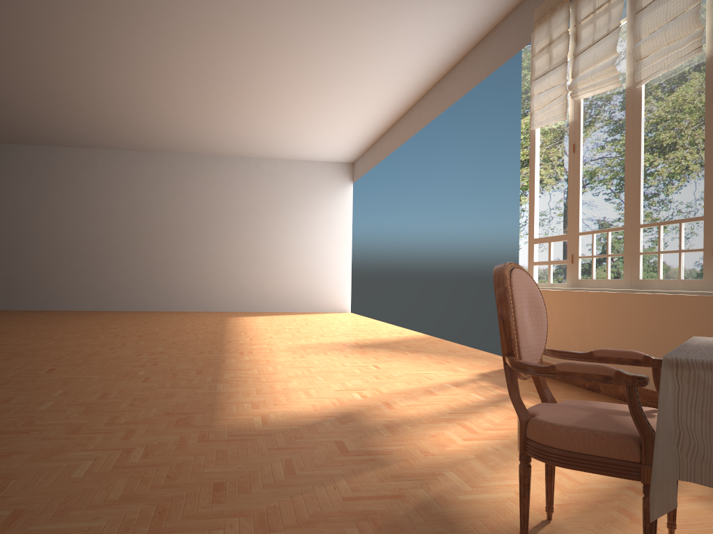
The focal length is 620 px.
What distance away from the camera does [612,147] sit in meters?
5.01

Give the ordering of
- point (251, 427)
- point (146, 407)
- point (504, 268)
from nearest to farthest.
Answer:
point (504, 268), point (251, 427), point (146, 407)

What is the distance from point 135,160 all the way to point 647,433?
15.4m

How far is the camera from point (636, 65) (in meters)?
4.65

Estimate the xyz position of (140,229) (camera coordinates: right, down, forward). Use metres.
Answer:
(-5.38, -1.13, 15.41)

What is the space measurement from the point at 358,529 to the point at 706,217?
125 inches

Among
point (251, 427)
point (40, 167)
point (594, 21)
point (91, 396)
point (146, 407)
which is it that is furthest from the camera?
point (40, 167)

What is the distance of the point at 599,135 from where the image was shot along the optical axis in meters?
5.19

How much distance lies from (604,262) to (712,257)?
119 cm

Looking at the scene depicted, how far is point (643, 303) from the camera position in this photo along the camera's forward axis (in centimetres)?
435

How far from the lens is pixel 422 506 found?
2345mm

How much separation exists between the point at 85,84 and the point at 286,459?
30.2ft

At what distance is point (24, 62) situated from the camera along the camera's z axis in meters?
9.15

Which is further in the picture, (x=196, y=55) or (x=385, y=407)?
(x=196, y=55)

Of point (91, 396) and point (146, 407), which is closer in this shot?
point (146, 407)

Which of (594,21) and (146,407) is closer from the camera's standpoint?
(146,407)

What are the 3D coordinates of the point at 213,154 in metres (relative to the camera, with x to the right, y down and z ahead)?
(-3.62, -3.05, 15.61)

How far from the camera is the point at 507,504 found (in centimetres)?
238

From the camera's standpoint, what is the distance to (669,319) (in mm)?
4089

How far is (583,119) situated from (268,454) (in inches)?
162

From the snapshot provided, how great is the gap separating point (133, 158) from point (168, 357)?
403 inches

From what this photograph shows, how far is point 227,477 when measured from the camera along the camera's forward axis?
2.65 m

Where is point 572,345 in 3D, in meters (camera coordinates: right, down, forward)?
(1.83, 0.60, 5.25)
